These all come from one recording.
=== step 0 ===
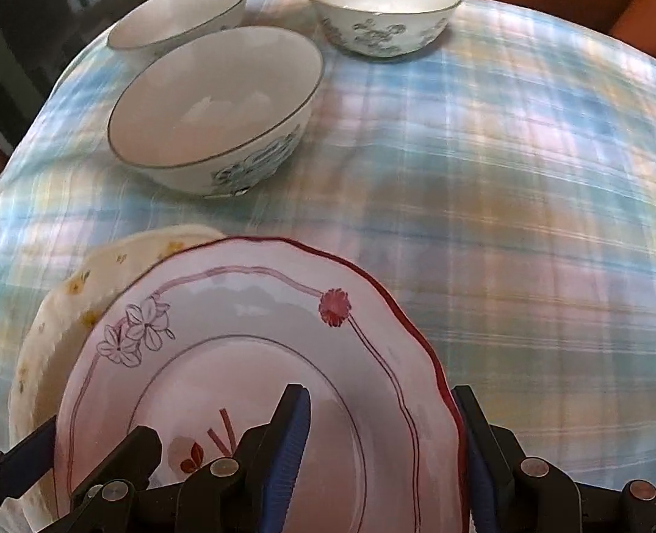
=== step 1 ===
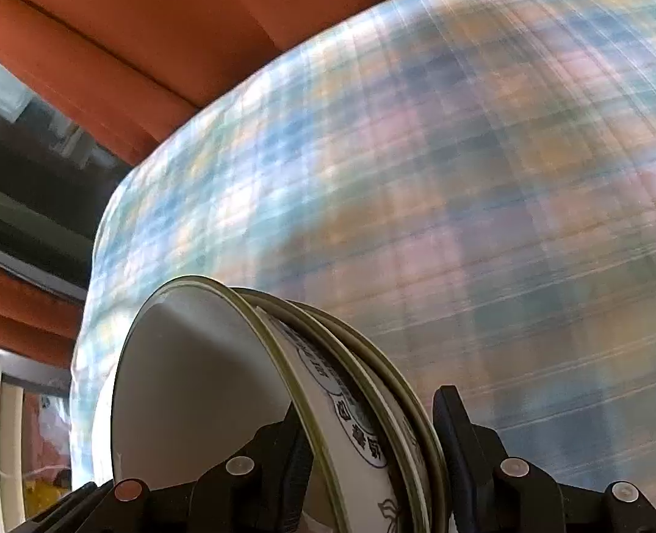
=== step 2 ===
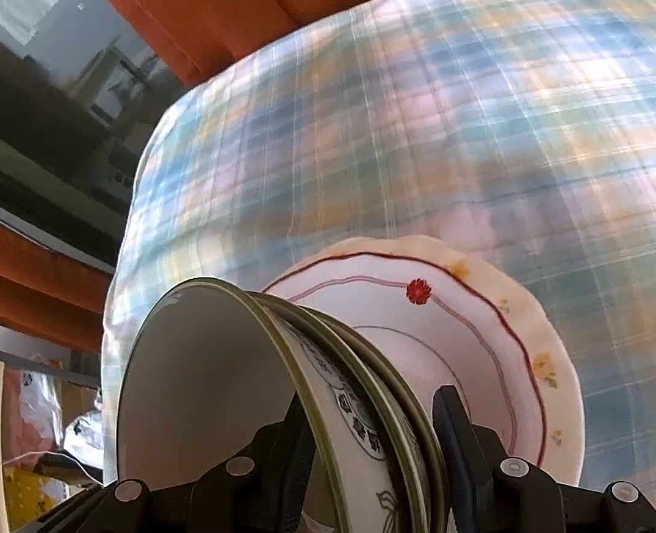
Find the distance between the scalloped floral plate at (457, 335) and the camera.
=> approximately 160 mm
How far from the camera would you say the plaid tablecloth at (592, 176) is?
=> approximately 200 mm
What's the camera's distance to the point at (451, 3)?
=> approximately 336 mm
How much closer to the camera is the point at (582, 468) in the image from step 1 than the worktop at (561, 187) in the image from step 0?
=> 93 mm
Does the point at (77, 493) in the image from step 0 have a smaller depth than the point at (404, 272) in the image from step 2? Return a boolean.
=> true
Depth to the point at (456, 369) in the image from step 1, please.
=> approximately 196 mm
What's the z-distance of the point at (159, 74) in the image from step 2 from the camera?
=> approximately 1867 mm
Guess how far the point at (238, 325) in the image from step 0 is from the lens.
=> approximately 148 mm
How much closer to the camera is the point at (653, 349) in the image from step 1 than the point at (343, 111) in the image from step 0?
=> 127 mm
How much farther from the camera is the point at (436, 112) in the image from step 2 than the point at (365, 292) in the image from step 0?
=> 149 mm
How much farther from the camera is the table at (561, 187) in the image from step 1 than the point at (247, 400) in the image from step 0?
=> 59 mm
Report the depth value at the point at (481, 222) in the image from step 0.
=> approximately 220 mm
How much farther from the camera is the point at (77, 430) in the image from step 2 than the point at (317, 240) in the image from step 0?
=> 962 mm
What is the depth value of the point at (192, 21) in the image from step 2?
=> approximately 410 mm
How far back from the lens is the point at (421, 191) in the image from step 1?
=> approximately 257 mm
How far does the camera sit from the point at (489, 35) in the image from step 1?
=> approximately 291 mm
